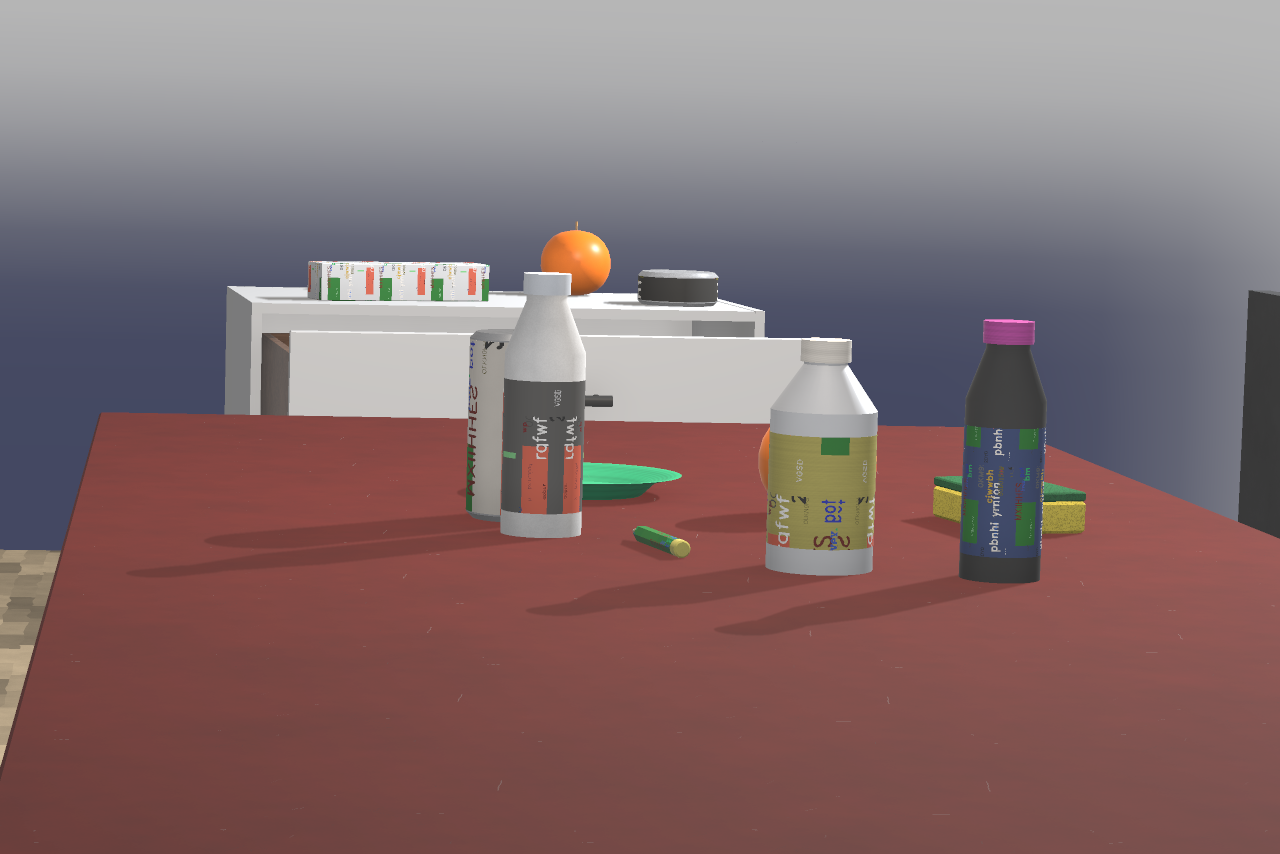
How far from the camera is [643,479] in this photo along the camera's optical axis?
2.394 meters

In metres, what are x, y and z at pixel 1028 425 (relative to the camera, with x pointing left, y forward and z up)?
(-0.226, 1.969, 0.001)

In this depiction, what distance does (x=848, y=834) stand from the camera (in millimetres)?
1271

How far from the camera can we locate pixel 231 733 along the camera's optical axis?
1437 mm

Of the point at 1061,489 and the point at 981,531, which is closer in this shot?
the point at 981,531

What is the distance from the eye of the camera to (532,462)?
6.945 feet

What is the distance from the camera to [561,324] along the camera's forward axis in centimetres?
211.9

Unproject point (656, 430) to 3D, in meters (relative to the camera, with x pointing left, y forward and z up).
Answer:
(-0.014, 2.859, -0.003)

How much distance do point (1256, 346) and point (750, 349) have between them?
0.529 metres

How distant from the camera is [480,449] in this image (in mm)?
2195

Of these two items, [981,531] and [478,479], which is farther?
[478,479]

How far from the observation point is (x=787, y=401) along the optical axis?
1992 mm

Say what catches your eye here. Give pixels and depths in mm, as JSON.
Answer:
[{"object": "bottle", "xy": [1003, 460], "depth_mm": 1968}]

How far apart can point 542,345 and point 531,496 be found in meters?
0.095

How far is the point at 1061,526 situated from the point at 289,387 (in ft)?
3.786

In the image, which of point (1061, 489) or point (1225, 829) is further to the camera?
point (1061, 489)

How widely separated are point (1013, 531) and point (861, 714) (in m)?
0.465

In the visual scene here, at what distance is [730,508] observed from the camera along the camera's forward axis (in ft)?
7.577
